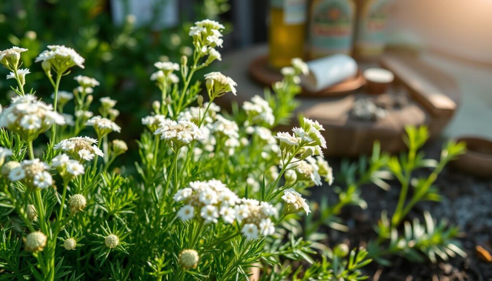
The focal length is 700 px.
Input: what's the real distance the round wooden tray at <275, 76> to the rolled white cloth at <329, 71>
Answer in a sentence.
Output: The rolled white cloth at <329, 71> lies at a distance from the round wooden tray at <275, 76> of about 98 mm.
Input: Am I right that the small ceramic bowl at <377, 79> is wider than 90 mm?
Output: no
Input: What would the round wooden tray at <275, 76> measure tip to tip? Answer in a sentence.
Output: Tip to tip, the round wooden tray at <275, 76> measures about 194 mm.
